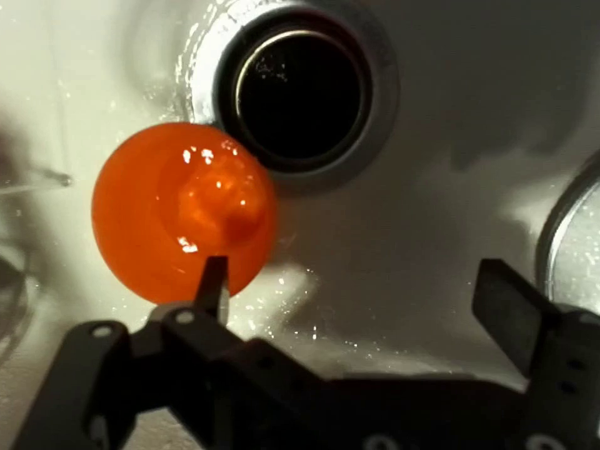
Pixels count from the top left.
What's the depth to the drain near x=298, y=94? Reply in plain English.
The distance from the camera to the drain near x=298, y=94 is 10.1 inches.

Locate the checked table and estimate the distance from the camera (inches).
I can't tell, because I don't see any checked table.

